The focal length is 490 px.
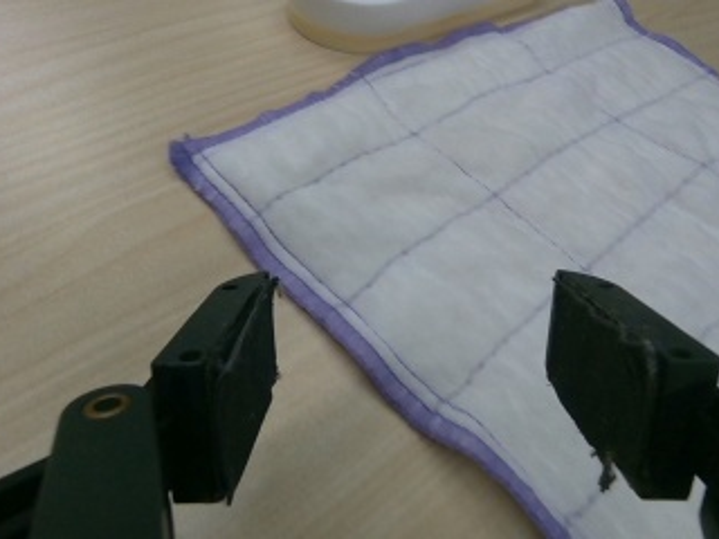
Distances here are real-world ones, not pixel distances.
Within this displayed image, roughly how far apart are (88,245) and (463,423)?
129 millimetres

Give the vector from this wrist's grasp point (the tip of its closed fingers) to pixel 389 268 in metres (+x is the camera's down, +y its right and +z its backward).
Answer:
(-0.008, -0.003, -0.053)

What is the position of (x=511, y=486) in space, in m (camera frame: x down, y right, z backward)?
(0.058, 0.040, -0.128)

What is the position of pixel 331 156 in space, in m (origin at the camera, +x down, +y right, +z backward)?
(-0.045, -0.011, -0.194)

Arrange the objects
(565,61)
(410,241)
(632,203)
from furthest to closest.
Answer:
1. (565,61)
2. (632,203)
3. (410,241)

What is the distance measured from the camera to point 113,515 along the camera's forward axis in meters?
0.049

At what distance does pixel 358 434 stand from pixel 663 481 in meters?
0.080

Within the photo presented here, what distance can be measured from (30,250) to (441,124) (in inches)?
6.34

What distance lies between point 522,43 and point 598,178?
10.0 centimetres

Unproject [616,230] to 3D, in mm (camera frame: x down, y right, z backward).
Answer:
(-15, 101, -188)

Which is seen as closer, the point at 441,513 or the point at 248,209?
the point at 441,513

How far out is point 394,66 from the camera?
0.233 m

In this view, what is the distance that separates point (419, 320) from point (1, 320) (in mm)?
122

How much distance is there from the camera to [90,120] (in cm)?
19.1

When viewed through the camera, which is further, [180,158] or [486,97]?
[486,97]

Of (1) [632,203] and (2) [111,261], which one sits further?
(1) [632,203]

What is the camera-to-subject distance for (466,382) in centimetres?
14.5

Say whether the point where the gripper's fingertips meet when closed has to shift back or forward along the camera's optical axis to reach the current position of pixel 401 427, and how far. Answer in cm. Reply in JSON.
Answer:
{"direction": "forward", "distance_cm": 2.3}

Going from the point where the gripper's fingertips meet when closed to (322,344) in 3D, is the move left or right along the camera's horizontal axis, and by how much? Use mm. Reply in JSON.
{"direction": "left", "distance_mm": 24}

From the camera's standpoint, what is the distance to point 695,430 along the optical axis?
0.218ft

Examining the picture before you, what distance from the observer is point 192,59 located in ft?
0.718

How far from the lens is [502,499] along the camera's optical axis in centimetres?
12.8

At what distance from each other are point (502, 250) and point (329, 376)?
7.9 centimetres

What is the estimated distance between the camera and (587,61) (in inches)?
10.06

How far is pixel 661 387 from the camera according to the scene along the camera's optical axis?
66 mm

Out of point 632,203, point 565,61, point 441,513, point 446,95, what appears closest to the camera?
point 441,513

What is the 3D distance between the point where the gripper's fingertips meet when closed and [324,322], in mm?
46
